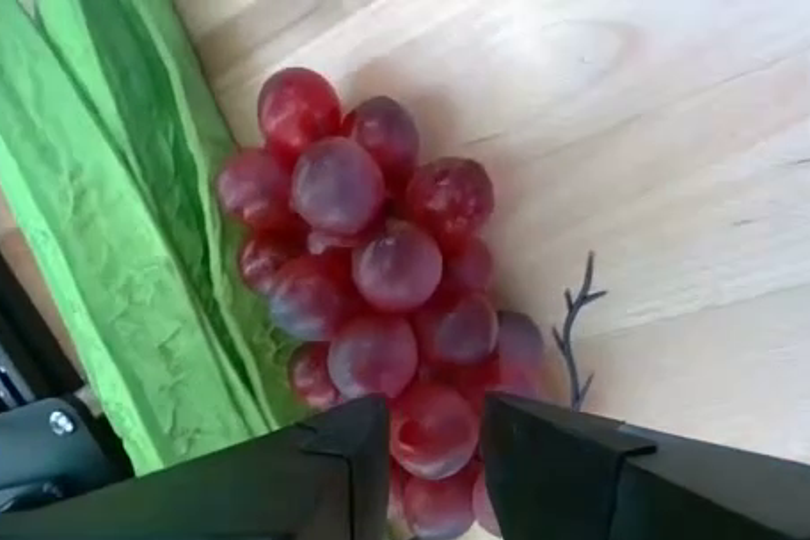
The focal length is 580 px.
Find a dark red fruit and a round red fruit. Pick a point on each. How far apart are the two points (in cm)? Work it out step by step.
Dark red fruit: at (373, 354), depth: about 11.9 cm
Round red fruit: at (297, 100), depth: about 12.4 cm
Offset across the image: about 5.7 cm
Depth offset = 12.4 - 11.9 = 0.5 cm
Straight-line distance = sqrt(offset across the image^2 + depth offset^2) = sqrt(5.7^2 + 0.5^2) = 5.7 cm
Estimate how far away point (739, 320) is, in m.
0.123
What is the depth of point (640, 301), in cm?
13.0
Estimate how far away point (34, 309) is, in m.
0.216
